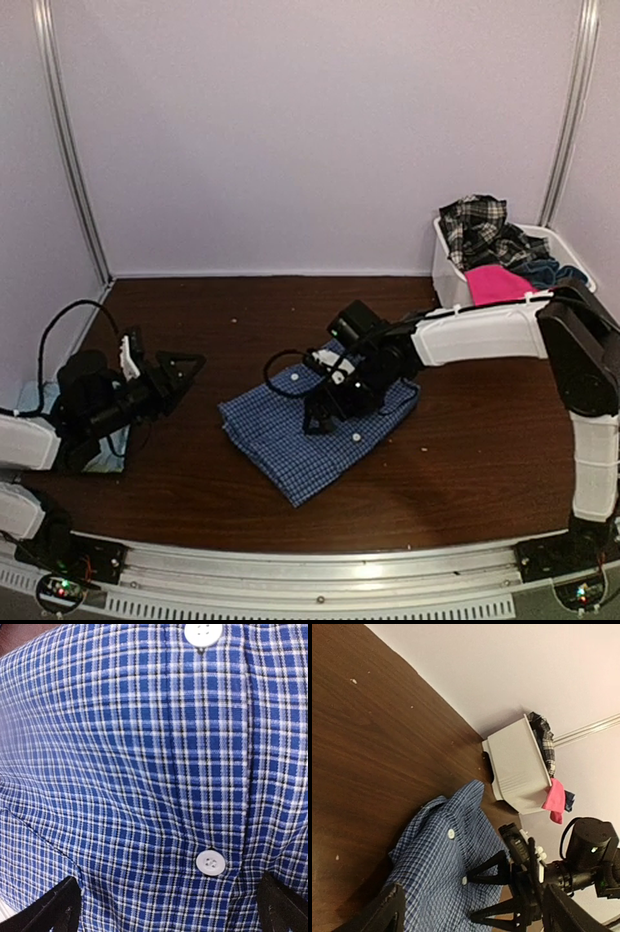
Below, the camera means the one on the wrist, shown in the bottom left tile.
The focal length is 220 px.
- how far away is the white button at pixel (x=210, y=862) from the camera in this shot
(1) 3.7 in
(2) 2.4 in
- 1
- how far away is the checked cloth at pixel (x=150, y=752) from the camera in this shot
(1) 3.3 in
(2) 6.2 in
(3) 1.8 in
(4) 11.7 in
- 1
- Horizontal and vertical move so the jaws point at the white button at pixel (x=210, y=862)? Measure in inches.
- right: 0.7 in and up: 0.5 in
